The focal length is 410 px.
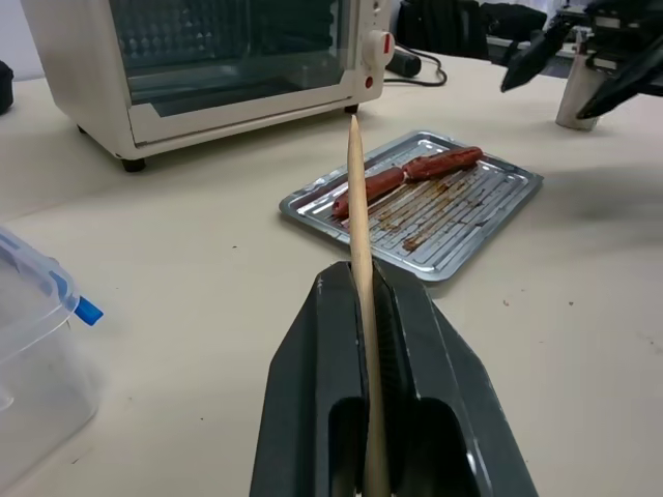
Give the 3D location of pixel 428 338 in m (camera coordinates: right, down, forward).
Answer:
(0.016, 0.015, 0.068)

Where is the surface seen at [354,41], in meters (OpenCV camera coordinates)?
(0.026, -0.232, 0.449)

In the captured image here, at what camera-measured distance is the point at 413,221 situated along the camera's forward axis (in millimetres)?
313

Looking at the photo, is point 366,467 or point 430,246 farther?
point 430,246

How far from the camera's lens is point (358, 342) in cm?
6.7

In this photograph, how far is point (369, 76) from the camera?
0.488 meters

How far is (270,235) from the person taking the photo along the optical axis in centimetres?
29.0

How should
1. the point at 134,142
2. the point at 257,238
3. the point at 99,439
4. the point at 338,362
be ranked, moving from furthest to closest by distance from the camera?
the point at 134,142
the point at 257,238
the point at 99,439
the point at 338,362

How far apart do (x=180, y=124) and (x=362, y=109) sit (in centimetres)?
26.6

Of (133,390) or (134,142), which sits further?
(134,142)

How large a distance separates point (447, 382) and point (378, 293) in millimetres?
27

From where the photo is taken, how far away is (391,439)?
0.218 feet

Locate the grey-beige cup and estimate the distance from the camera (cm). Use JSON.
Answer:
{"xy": [572, 103], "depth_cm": 51.4}

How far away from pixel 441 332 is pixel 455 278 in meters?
0.204

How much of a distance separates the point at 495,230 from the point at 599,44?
19.1 centimetres

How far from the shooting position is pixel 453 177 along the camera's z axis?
0.380 meters

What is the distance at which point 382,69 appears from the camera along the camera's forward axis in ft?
1.622

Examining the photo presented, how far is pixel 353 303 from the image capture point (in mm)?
75
